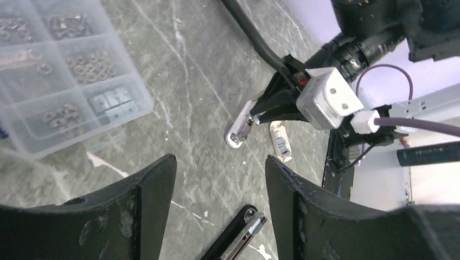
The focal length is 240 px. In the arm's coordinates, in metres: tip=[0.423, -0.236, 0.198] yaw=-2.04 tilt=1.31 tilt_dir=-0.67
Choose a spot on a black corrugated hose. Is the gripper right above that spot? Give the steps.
Black corrugated hose: pixel (262, 49)
Going straight down, the gripper lands at: (136, 186)
Offset right in the image ≈ 0.209 m
Offset up in the image ≈ 0.299 m
Image right, in the arm's axes = (cos(yaw), sin(yaw)) = (cos(-2.04), sin(-2.04)) = (-0.452, -0.892)
Image up, in the arm's axes = (-sin(yaw), cos(yaw)) = (0.892, -0.452)
Move = offset right × image right + offset up × image up = 0.209 × (-0.452, -0.892) + 0.299 × (0.892, -0.452) = (0.172, -0.322) m
New position = tip + move = (0.423, -0.236) + (0.172, -0.322) = (0.595, -0.558) m
Distance to move = √(0.172² + (-0.322)²) = 0.365 m
Lined up (within 0.02 m)? 0.365 ≥ 0.02, so no
